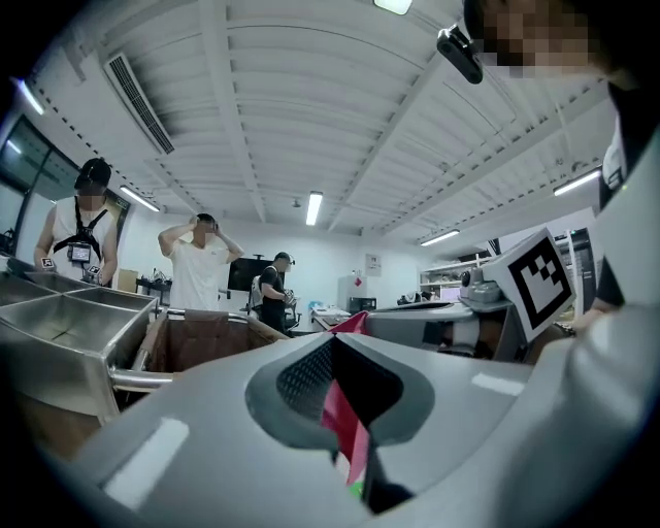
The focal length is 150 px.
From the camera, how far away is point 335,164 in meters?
2.135

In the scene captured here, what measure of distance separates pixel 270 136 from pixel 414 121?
1.768 m

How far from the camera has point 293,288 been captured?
11.171 feet

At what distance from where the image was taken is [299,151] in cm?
188.8

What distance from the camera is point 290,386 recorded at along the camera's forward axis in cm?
6.1

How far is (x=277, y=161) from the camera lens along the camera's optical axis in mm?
2027

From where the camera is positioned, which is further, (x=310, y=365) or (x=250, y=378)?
(x=310, y=365)

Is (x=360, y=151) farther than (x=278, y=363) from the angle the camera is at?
Yes

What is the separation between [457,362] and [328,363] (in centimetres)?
7.7

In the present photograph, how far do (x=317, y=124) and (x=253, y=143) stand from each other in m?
0.901

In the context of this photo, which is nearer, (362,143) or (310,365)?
(310,365)

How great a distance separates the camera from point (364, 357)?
0.245ft

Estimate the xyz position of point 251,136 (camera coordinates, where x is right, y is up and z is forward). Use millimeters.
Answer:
(-1051, 1572, 1586)

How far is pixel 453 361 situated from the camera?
0.180ft

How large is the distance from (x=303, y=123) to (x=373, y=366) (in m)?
2.219

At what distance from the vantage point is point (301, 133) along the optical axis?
5.350 feet

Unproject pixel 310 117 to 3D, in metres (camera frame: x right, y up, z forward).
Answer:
(-0.244, 1.621, 1.426)

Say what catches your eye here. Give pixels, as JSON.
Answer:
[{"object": "cloth", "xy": [347, 433]}]
